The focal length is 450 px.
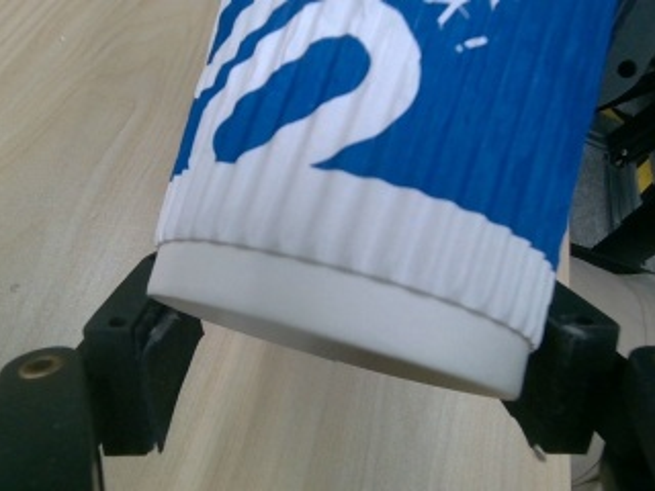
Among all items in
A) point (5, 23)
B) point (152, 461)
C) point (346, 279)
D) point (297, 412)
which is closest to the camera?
point (346, 279)

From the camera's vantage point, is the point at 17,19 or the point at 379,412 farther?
the point at 17,19

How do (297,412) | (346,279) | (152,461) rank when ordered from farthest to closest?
(297,412) → (152,461) → (346,279)

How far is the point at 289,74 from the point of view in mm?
55

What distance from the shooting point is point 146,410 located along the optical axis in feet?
0.232

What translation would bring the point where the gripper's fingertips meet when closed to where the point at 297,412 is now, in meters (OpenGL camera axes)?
(-0.010, -0.056, -0.053)

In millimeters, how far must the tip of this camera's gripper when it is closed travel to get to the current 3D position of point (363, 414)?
85

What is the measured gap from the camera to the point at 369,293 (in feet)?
0.170

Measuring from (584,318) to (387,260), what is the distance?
0.034 metres

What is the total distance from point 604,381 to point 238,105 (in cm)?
6.4

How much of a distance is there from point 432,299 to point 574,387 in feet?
0.096

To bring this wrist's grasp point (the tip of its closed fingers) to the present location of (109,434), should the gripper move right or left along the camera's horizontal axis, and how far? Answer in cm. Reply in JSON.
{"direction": "left", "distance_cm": 3.5}

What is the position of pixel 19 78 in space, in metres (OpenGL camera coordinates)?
(-0.141, 0.076, -0.189)

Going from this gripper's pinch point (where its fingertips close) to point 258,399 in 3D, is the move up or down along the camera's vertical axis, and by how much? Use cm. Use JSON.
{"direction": "down", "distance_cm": 5.0}

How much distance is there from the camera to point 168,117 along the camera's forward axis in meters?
0.204

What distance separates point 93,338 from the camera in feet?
0.214

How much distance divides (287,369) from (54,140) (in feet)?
0.459

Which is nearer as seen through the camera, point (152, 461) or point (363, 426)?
point (152, 461)

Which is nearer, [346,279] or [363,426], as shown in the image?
[346,279]

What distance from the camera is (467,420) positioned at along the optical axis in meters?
0.186

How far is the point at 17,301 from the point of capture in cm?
15.3

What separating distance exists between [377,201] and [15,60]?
22.1cm

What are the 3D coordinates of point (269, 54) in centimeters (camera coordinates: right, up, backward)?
(-0.8, 2.5, -5.6)

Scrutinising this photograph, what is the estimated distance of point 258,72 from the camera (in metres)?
0.057

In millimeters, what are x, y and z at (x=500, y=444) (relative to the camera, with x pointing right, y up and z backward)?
(70, -81, -186)

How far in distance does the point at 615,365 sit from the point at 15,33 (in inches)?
10.24

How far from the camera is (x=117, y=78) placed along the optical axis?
204 mm
